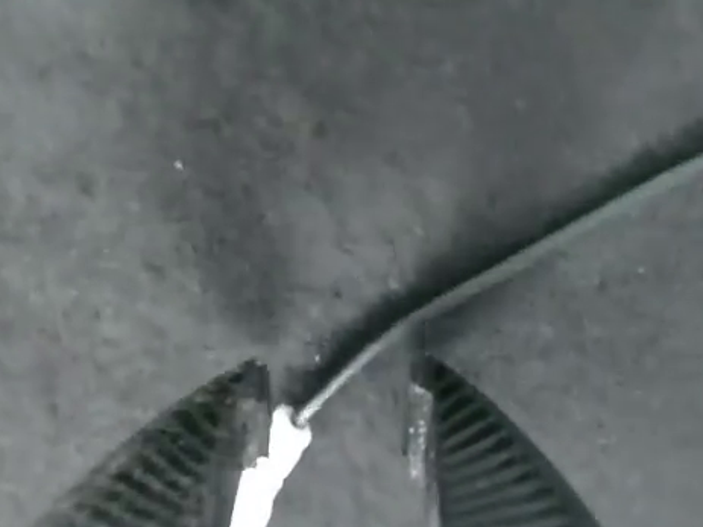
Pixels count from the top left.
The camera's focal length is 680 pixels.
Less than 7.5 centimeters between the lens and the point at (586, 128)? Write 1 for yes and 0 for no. 0
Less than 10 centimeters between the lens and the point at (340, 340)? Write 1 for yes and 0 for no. 0
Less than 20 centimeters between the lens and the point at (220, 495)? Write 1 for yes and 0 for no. 1
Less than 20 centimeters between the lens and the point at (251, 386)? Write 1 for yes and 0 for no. 1
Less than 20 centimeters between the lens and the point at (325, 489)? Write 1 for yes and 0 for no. 1
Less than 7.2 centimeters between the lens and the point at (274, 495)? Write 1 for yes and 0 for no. 0
